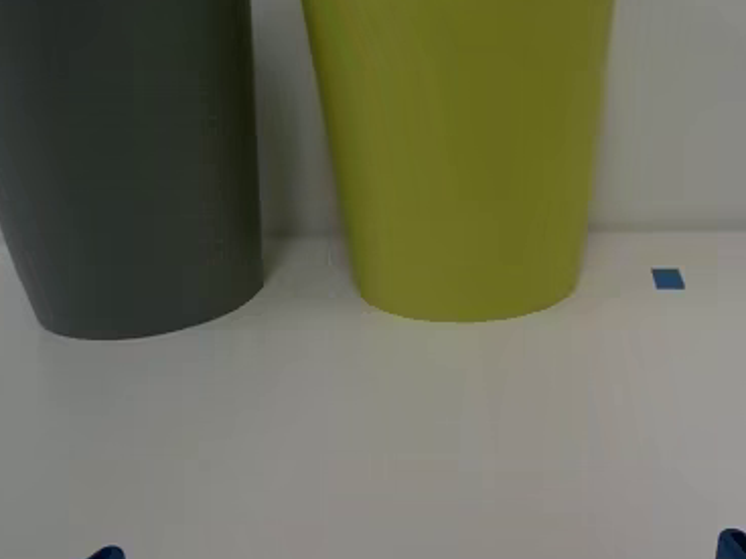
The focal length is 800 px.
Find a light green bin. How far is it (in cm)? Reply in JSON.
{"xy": [461, 98], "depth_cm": 43.2}
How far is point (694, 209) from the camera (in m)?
0.636
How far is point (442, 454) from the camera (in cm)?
36.7
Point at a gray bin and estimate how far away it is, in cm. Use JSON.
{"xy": [112, 130], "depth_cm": 43.6}
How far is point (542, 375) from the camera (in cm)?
43.2
